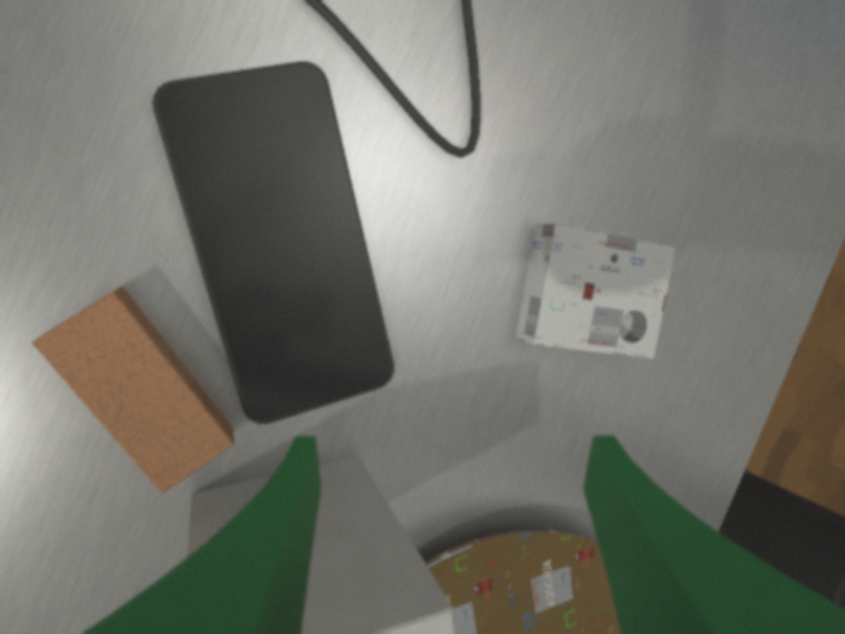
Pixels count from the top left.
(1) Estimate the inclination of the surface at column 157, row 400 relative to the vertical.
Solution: 90 degrees.
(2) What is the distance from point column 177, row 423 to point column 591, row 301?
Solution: 21.5 centimeters.
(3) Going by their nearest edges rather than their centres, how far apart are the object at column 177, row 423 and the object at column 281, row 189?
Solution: 0.9 centimeters.
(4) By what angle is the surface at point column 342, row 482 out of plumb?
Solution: 0 degrees.
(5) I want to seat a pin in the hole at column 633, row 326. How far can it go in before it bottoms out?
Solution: 1.4 centimeters.
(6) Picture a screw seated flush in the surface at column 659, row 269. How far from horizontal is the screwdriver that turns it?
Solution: 90 degrees.
